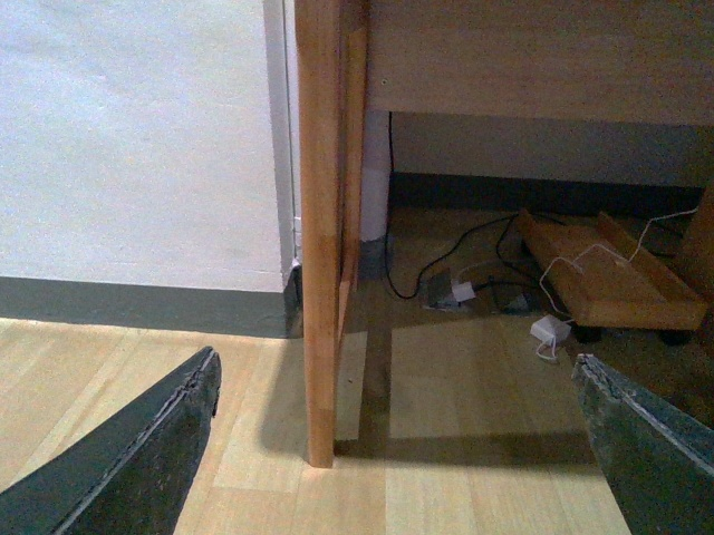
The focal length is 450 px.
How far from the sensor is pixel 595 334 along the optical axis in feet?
2.947

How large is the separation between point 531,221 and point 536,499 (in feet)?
2.371

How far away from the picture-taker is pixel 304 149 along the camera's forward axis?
399 millimetres

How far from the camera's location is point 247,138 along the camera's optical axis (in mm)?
685

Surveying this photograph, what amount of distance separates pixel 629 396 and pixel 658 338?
1056 millimetres

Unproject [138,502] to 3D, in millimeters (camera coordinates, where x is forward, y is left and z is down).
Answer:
(71, 35, 37)

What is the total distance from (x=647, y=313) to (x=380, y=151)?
597 mm

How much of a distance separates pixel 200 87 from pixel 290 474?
0.578 m

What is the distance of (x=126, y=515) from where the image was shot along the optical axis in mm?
68

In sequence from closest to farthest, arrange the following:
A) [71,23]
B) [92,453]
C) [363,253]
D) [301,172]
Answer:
1. [92,453]
2. [301,172]
3. [71,23]
4. [363,253]

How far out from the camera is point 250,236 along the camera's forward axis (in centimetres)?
77.3

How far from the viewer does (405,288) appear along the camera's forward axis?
1.052 m

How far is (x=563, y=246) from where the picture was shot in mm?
1035

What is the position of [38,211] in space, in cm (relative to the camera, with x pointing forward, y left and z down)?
(76.2, 54.9, -10.8)

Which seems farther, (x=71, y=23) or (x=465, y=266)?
(x=465, y=266)

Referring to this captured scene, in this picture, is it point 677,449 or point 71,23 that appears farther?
point 71,23

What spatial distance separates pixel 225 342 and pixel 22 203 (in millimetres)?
427

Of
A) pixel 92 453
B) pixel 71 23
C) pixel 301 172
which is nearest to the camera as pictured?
pixel 92 453

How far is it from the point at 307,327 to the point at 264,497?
0.275m

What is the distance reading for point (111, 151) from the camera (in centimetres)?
70.0

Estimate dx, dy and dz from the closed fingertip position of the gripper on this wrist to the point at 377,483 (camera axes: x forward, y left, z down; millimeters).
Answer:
(526, -21, 275)

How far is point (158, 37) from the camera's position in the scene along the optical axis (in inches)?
24.13

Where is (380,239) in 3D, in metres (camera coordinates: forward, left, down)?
(1.011, -0.056, -0.079)

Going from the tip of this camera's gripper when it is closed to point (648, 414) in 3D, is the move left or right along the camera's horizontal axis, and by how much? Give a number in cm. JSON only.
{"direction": "right", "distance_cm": 4.3}

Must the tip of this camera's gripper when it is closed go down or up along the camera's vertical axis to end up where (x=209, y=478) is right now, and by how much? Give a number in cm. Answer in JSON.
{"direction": "down", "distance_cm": 27.4}

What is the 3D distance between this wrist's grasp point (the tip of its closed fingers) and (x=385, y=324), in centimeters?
84.6

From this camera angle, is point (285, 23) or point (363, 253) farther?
point (363, 253)
